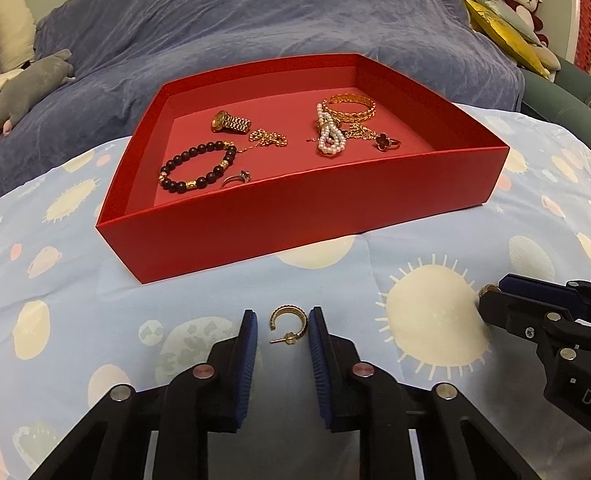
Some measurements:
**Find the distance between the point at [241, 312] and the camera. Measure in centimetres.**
It's about 12.9 centimetres away.

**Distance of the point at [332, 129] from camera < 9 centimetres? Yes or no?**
No.

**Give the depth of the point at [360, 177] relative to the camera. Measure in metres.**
Estimated at 0.124 metres.

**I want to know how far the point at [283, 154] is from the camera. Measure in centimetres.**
Close to 21.6 centimetres.

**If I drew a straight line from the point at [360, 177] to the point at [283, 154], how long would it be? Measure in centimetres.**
It comes to 10.8 centimetres.

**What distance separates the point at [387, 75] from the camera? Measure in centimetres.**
Its depth is about 24.2 centimetres.

